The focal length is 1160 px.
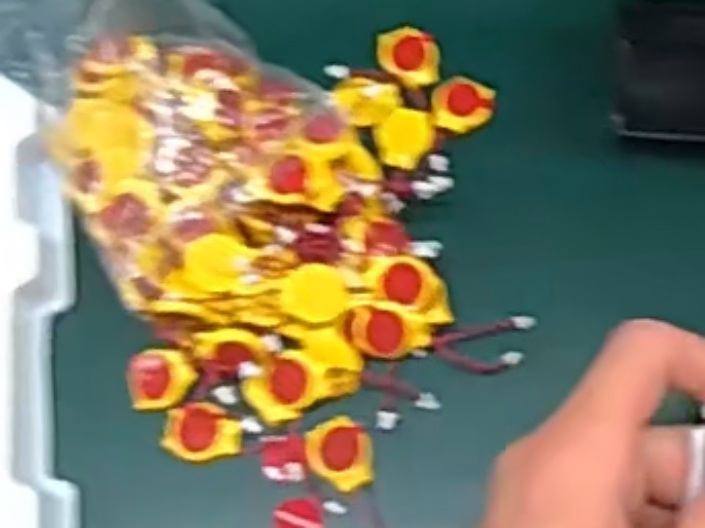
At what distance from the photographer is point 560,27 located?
0.449 meters

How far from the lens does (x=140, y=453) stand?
0.401 metres

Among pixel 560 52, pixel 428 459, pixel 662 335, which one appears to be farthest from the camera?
pixel 560 52

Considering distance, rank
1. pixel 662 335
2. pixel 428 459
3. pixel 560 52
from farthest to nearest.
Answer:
pixel 560 52, pixel 428 459, pixel 662 335

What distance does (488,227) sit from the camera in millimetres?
418

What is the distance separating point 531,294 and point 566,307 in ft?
0.043

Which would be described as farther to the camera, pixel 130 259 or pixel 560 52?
pixel 560 52

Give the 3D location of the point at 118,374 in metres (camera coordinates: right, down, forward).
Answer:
(-0.081, 0.039, 0.413)

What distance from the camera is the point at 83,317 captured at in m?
0.420

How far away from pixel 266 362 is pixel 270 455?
0.032 metres

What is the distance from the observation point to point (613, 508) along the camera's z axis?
0.284 m

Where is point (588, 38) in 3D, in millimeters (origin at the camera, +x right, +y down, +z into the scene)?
(92, -88, 445)

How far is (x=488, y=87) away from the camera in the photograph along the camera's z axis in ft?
1.445

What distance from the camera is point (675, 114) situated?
0.406 m

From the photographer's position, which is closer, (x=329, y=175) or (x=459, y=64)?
(x=329, y=175)

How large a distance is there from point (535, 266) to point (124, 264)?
0.471 feet

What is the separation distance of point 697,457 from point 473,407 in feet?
0.340

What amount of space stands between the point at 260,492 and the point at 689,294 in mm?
165

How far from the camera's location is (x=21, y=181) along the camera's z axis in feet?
1.378

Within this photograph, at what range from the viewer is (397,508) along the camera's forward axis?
1.273 feet

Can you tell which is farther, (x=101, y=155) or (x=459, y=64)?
(x=459, y=64)

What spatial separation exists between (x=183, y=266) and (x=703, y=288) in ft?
0.601

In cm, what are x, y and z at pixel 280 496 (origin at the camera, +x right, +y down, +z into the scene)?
(-2.4, 7.7, 39.0)
